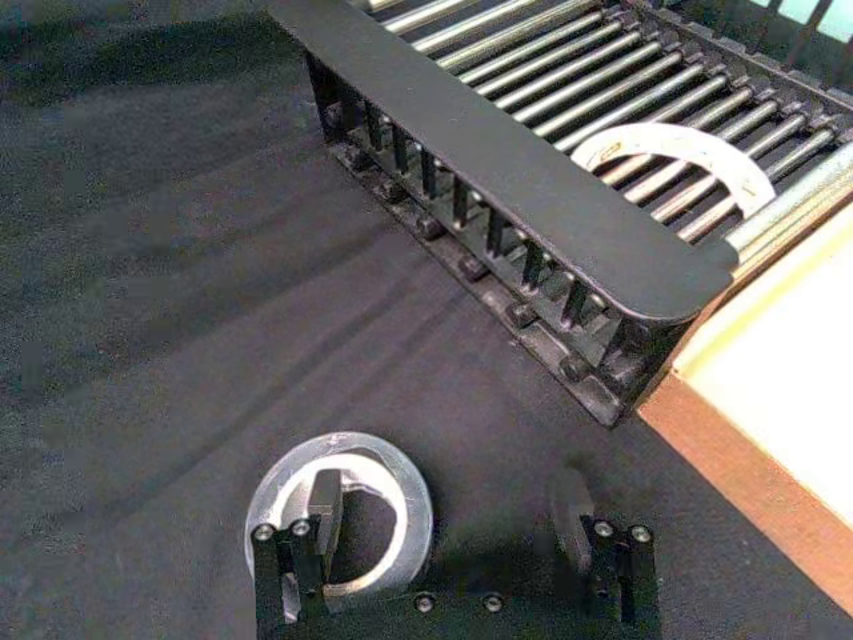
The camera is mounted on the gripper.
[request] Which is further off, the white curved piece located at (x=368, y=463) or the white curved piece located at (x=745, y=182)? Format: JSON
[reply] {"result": "white curved piece located at (x=745, y=182)"}
